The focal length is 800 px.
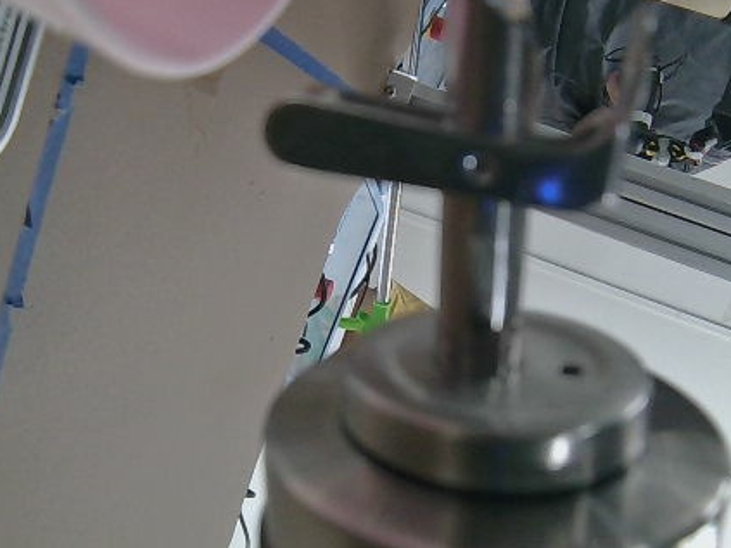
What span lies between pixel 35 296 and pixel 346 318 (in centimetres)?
85.1

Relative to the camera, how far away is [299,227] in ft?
1.85

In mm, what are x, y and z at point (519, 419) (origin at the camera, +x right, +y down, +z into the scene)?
(30, 28, 152)

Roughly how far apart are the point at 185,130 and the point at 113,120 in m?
0.06

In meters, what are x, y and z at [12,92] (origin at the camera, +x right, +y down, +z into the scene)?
(-0.092, -0.047, 0.215)

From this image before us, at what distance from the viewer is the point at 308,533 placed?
15.4 cm

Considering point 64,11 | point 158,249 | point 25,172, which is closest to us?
point 64,11

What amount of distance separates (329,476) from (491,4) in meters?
0.10

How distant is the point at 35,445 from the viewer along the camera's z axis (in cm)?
32.9

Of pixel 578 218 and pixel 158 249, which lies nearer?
pixel 158 249

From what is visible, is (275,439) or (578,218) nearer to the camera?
(275,439)

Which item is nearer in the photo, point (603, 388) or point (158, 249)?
point (603, 388)

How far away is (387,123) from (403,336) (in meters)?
0.05

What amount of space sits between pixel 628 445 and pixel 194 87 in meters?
0.26

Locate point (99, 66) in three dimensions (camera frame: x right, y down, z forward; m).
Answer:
(-0.092, -0.071, 0.283)

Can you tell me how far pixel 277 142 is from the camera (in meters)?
0.16

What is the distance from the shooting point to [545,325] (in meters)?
0.20

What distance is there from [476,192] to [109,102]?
0.19m

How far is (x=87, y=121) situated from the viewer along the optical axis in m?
0.29

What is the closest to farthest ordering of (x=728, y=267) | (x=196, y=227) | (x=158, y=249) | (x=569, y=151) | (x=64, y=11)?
(x=64, y=11) → (x=569, y=151) → (x=158, y=249) → (x=196, y=227) → (x=728, y=267)

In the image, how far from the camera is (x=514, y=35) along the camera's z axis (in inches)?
5.79

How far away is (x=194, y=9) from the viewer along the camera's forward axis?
0.09 m

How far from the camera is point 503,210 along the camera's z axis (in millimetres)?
158
